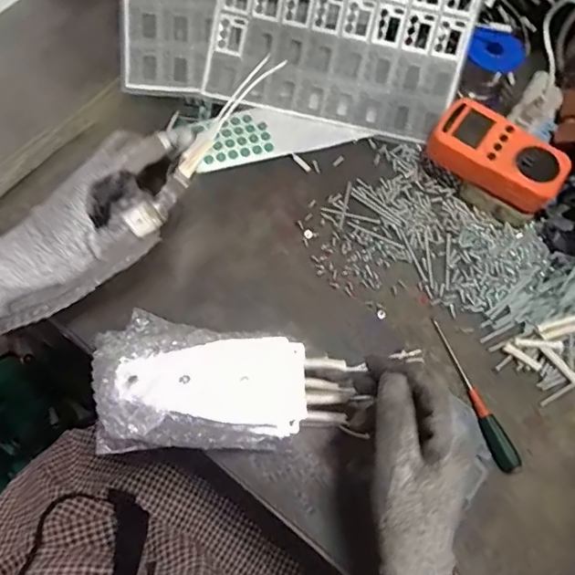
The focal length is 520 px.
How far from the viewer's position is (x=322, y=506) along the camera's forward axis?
433 millimetres

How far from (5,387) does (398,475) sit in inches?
35.61

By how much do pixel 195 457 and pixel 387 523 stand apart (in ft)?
1.43

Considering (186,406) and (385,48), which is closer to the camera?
(186,406)

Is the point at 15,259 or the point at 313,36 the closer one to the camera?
the point at 15,259

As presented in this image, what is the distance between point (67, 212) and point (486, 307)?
0.38m

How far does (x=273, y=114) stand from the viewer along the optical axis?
556 mm

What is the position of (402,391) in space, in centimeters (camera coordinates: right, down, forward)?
(7.4, 6.7, 33.5)

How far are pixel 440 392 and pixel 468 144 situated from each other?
27.6 cm

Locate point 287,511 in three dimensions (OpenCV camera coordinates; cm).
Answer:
(0.0, 18.4, 42.7)

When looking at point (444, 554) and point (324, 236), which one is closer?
point (444, 554)

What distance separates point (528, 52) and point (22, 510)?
0.78m

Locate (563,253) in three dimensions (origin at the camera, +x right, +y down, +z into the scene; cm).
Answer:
(27.0, -3.3, 50.8)

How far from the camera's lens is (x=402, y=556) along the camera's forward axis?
31.5 centimetres

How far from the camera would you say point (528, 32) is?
0.61 meters

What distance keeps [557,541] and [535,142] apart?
356 mm

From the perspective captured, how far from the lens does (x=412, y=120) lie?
0.56 m

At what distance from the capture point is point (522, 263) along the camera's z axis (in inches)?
20.31

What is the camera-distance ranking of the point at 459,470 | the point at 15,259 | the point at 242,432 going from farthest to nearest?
1. the point at 242,432
2. the point at 15,259
3. the point at 459,470

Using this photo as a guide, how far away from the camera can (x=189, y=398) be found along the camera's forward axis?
390mm

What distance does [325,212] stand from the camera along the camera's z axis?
530mm

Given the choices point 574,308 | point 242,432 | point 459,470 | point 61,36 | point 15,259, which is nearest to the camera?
point 459,470

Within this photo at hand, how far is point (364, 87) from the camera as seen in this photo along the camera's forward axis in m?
0.55
